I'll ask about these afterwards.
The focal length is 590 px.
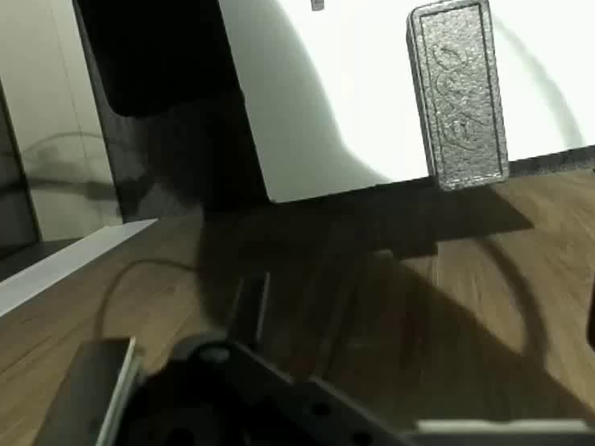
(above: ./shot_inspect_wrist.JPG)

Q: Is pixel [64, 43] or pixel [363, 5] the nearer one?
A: pixel [363, 5]
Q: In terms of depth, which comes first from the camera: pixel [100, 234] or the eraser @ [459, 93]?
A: the eraser @ [459, 93]
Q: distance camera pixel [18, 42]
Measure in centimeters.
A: 133.4 cm
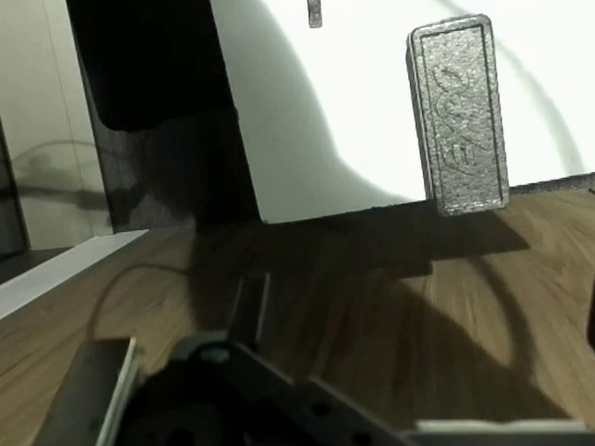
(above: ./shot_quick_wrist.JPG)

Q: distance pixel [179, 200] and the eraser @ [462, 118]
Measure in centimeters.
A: 98.7 cm
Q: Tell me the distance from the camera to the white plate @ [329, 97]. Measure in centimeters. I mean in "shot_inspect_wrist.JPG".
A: 43.6 cm
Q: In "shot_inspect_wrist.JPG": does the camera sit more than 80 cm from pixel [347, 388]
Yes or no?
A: no
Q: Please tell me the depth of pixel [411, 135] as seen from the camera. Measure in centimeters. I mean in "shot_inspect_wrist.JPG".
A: 43.1 cm
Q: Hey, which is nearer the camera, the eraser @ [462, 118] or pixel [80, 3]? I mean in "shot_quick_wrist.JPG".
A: the eraser @ [462, 118]
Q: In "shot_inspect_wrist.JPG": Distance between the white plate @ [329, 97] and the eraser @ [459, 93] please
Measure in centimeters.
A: 9.3 cm
